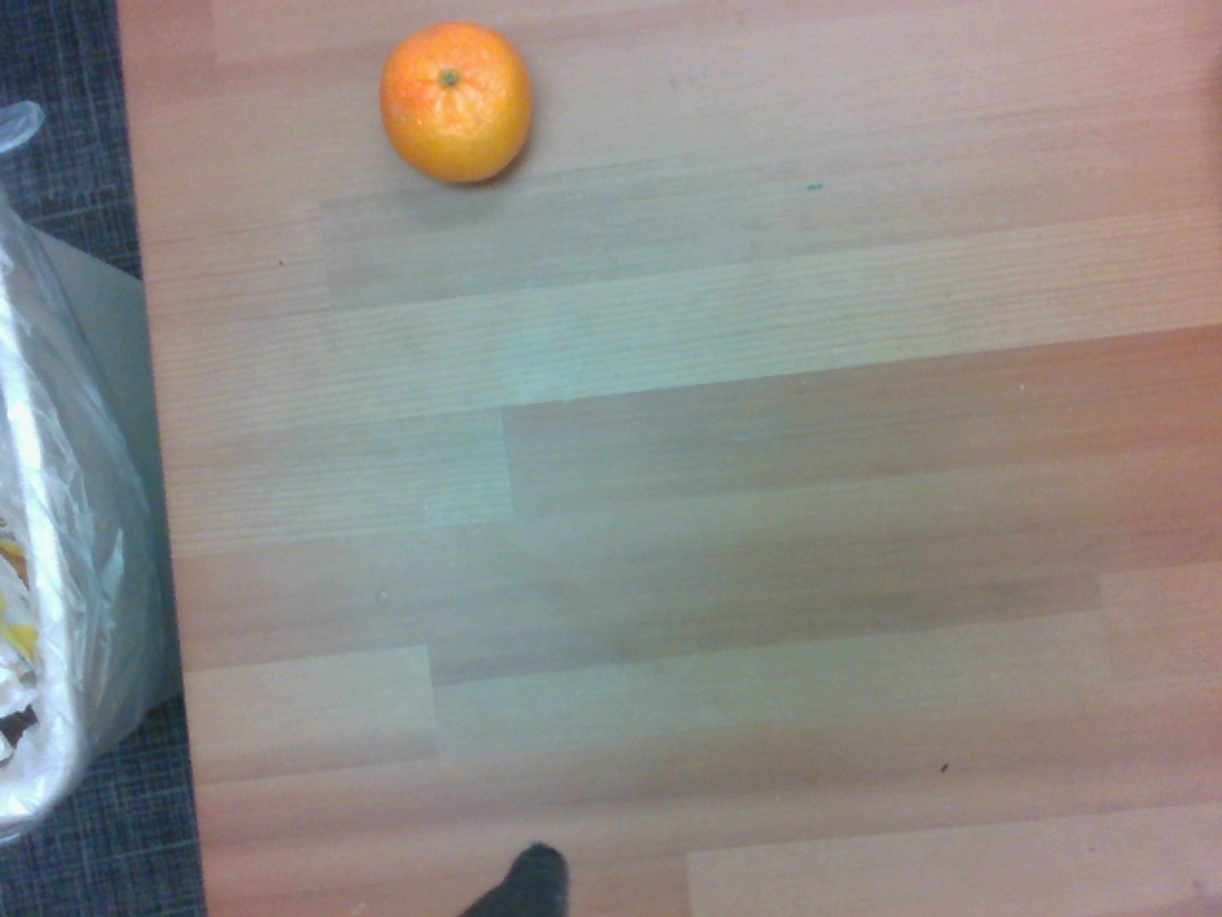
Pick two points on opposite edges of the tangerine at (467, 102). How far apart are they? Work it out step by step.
Real size ≈ 5.3 cm
Edge pixels: (380, 102), (529, 102)
Apparent size = 529 - 380 = 149 px
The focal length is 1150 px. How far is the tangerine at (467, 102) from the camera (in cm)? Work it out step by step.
Distance from the camera = focal length × real size / apparent size = 1150 × 5.3 / 149 = 40.9 cm
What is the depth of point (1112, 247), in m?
0.433
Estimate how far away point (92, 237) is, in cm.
104.6
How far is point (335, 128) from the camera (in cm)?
44.0
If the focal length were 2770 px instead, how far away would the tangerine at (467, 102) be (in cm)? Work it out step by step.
Distance from the camera = focal length × real size / apparent size = 2770 × 5.3 / 149 = 98.5 cm
